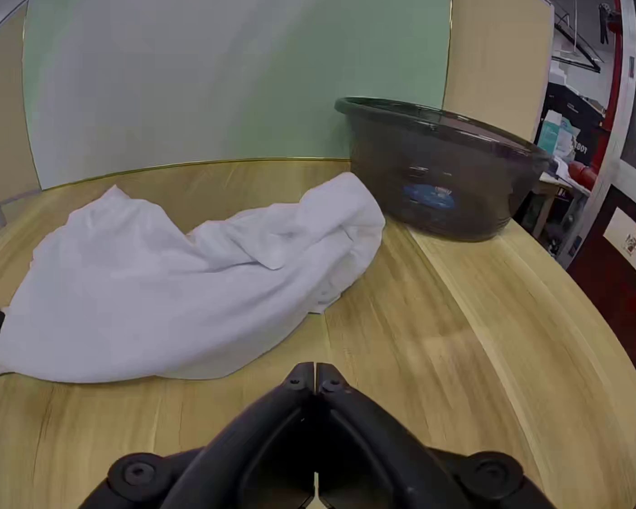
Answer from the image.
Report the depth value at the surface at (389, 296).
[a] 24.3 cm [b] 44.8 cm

[a]

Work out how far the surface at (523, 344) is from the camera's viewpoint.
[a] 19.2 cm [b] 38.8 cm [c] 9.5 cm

[a]

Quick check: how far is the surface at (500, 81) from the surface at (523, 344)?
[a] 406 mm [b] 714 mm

[b]

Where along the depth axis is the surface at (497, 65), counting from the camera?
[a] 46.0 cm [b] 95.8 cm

[a]

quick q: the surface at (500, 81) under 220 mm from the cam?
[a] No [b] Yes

[a]

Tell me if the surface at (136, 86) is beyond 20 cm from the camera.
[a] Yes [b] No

[a]

